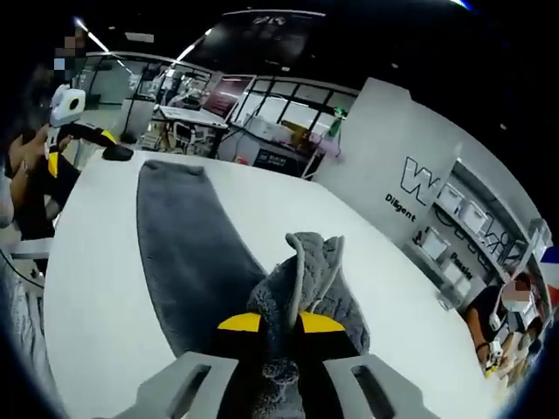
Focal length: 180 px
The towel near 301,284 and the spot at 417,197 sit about 2584 mm from each other.
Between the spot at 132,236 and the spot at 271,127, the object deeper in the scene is the spot at 271,127.
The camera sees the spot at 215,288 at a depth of 199 mm.
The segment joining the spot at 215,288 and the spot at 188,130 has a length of 2557 mm.
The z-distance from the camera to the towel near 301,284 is 108 mm.
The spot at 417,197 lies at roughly 1922 mm from the camera.
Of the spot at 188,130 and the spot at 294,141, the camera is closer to the spot at 188,130.
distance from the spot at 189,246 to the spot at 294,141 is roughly 2696 mm
